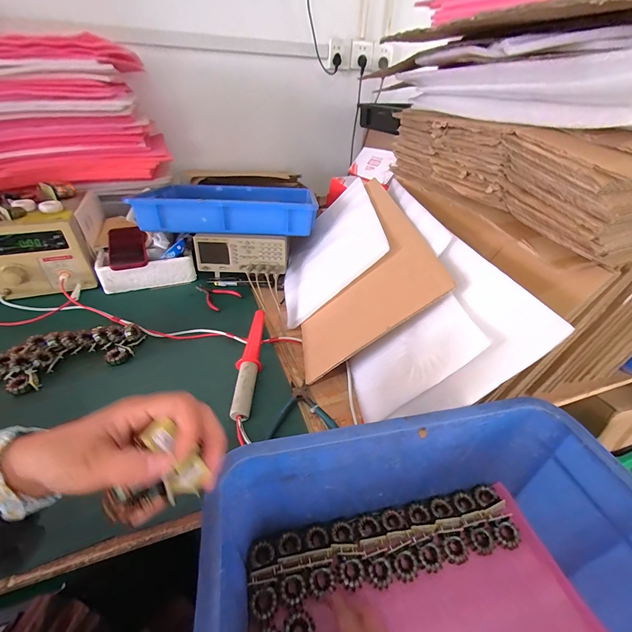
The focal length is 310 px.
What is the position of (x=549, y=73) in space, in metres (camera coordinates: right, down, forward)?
(0.236, -0.245, 0.316)

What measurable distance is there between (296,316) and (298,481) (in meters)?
0.352

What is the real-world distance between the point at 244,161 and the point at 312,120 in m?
0.339

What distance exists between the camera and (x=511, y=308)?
1.269 ft

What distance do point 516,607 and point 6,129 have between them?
116.2 cm

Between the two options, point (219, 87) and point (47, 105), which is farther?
point (219, 87)

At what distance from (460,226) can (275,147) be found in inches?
42.43

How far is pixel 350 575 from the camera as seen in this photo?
1.245 feet

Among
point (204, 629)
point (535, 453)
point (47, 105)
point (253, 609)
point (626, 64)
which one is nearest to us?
point (204, 629)

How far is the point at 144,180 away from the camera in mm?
851

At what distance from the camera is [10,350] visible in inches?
20.87

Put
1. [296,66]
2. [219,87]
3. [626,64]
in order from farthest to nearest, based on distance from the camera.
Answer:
[296,66]
[219,87]
[626,64]

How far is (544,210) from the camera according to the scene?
1.236ft

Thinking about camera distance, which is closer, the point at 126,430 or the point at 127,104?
the point at 126,430

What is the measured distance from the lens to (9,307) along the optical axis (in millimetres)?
643

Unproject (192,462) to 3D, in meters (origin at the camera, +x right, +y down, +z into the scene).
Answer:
(-0.089, 0.106, 0.226)

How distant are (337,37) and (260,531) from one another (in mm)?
1335

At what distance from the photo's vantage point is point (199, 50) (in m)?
0.764

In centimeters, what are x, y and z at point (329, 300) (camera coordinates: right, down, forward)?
(2.6, -3.1, 60.9)

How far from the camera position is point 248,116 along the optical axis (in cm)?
111.6

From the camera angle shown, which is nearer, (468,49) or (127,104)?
(468,49)

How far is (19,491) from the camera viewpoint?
22.3 centimetres

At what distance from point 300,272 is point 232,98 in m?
0.666
